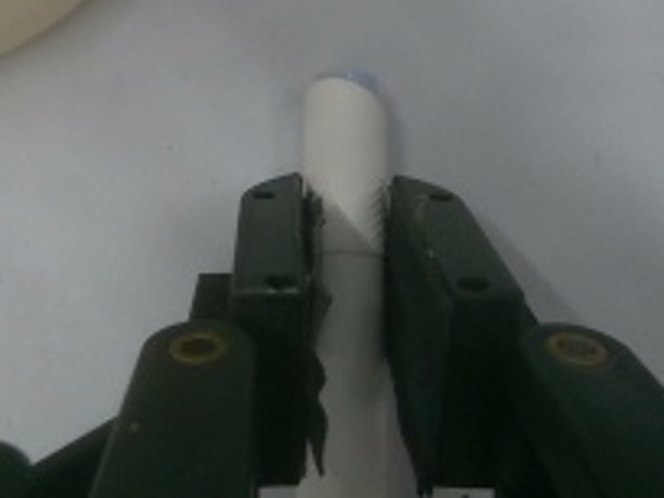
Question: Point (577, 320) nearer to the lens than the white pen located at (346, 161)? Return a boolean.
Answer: false

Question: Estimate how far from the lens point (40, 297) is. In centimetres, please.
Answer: approximately 11 cm

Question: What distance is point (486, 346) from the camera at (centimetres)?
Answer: approximately 7 cm

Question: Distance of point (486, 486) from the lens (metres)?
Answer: approximately 0.08 m

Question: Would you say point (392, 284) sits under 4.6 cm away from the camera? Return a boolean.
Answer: false

